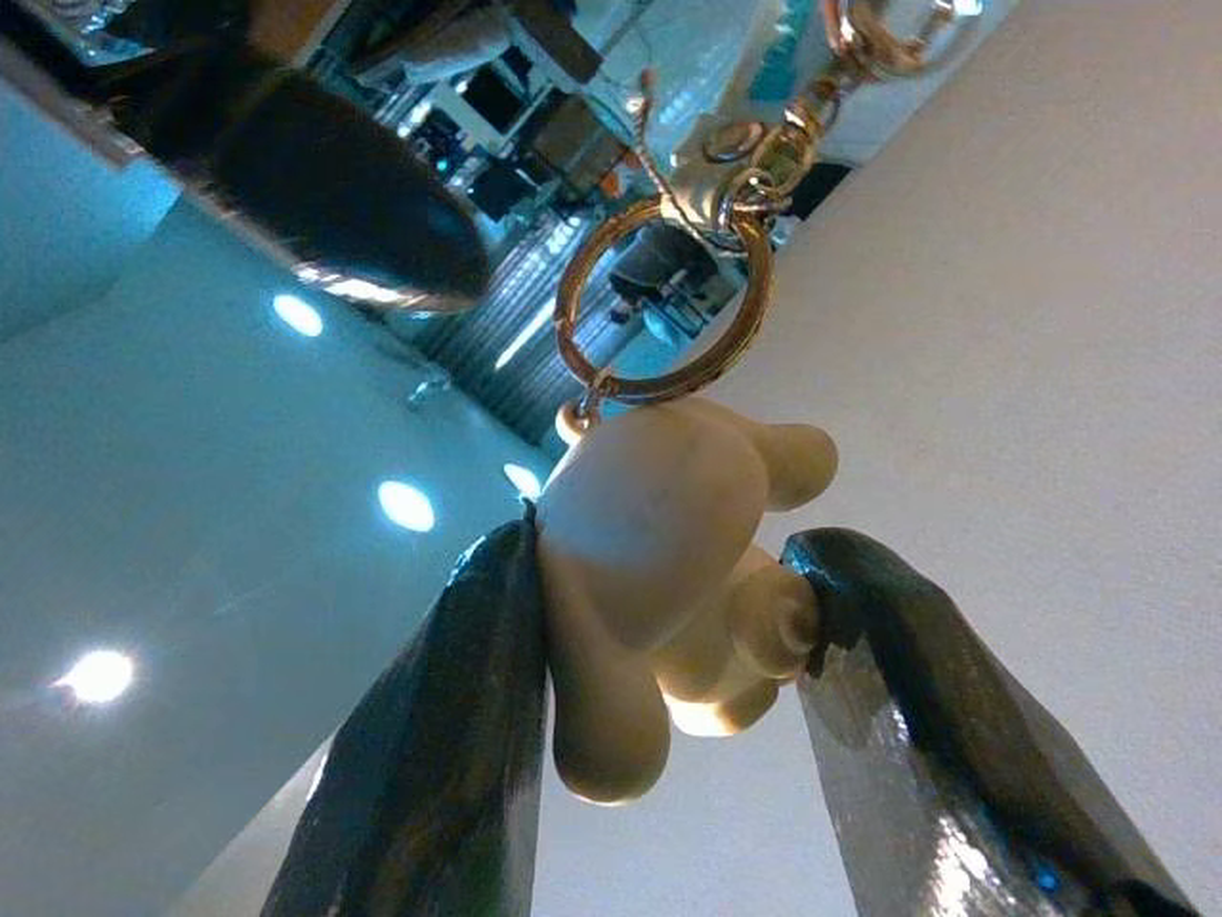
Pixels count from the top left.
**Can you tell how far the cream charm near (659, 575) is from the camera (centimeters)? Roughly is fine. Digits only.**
8

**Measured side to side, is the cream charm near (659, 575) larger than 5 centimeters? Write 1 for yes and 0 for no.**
0

